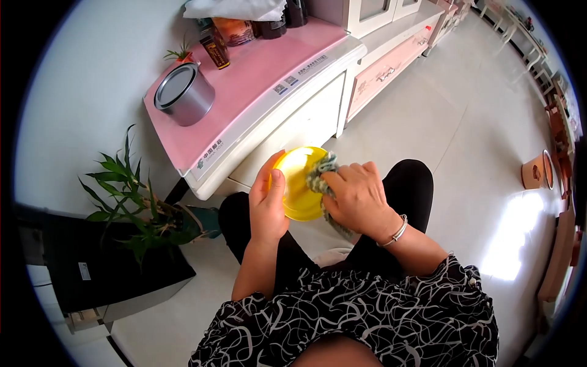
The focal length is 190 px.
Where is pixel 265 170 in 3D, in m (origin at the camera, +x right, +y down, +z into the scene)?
(-0.051, -0.019, 0.257)

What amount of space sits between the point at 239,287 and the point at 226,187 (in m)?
0.21

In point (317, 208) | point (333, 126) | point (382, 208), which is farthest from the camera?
point (333, 126)

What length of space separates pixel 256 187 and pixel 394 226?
0.20m

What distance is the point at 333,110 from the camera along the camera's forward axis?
0.51 metres

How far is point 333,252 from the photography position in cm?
53.6

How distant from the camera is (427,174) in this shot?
33.0 cm

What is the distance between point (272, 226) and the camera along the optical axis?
247 millimetres

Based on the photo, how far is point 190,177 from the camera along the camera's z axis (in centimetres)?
26.9

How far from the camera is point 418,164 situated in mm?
340

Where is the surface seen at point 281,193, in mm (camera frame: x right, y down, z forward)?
(-27, 12, 247)

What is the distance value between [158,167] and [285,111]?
2.253 ft

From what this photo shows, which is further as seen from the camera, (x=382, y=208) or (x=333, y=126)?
(x=333, y=126)

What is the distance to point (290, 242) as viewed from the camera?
0.44 meters

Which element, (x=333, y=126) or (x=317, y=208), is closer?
(x=317, y=208)

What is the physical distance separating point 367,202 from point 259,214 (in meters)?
0.14

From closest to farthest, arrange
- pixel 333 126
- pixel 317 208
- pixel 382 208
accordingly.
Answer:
pixel 382 208 < pixel 317 208 < pixel 333 126

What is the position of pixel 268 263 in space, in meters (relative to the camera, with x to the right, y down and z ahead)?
(-0.054, 0.125, 0.275)

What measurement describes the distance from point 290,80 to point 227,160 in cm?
16.8

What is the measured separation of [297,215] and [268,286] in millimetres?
140

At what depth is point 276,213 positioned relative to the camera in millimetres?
246

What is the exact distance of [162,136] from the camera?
0.28 meters
